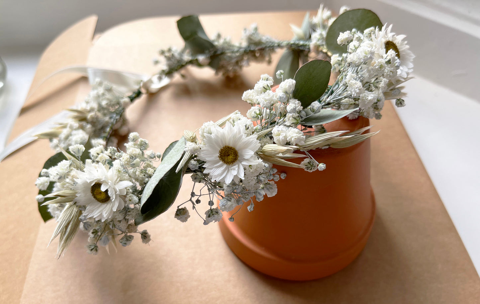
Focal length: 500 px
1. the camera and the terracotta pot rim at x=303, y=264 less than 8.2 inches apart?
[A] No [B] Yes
[A]
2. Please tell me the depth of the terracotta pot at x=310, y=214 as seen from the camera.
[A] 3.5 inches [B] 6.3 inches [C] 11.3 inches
[C]
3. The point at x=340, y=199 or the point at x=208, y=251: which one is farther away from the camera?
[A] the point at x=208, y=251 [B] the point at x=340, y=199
[A]
